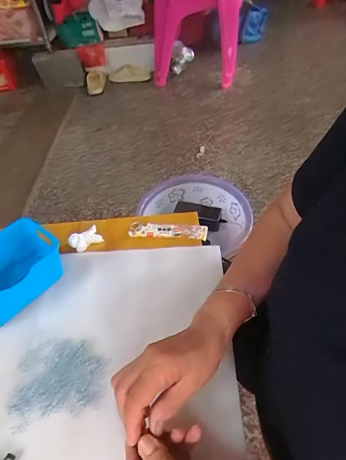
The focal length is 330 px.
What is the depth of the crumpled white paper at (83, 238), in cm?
55.8
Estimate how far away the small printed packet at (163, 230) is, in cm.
56.4
